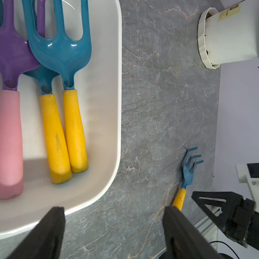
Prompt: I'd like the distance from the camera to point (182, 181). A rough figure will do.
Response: 46 cm.

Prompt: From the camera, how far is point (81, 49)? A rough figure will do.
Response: 18 cm.

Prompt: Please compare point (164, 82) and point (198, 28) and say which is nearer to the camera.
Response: Point (164, 82).

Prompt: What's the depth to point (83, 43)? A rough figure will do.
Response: 18 cm.

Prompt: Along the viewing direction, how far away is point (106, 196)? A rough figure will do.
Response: 27 cm.

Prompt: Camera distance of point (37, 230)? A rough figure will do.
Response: 7 cm.

